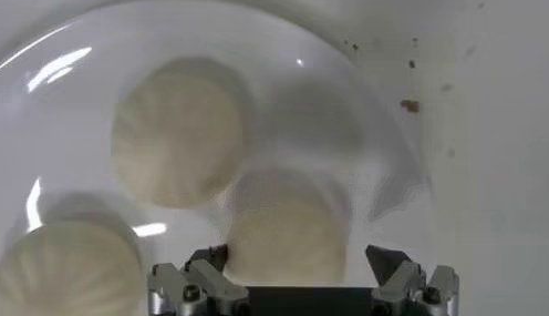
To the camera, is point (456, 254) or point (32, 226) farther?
point (456, 254)

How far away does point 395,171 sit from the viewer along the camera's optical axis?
0.805ft

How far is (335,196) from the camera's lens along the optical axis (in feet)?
0.829

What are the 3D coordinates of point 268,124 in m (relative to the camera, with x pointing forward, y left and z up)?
(0.244, 0.004, 0.022)

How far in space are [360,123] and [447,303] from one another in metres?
0.129

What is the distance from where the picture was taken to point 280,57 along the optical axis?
230 mm

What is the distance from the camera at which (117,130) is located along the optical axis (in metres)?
0.210

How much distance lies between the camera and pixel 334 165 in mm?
250

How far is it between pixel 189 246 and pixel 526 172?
261 mm

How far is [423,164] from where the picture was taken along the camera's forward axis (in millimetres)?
267

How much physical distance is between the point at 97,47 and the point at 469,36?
25.7 centimetres

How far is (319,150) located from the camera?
0.815 ft

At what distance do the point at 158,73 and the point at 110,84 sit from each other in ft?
0.098

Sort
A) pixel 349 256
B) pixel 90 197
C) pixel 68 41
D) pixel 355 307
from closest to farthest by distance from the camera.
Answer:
pixel 355 307 → pixel 68 41 → pixel 90 197 → pixel 349 256

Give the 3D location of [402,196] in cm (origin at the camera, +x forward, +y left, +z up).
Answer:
(24.8, -8.8, -2.7)

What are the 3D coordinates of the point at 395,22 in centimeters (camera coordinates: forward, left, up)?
(26.1, -8.8, 9.7)

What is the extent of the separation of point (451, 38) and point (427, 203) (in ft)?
0.408

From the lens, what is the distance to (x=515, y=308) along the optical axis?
0.280 meters

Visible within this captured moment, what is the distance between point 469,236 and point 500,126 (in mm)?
88

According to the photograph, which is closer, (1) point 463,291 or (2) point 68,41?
(2) point 68,41

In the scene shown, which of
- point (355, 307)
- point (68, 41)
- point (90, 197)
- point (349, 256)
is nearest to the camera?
point (355, 307)

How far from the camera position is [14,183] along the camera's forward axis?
22.0 cm

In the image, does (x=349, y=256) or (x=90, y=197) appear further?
(x=349, y=256)
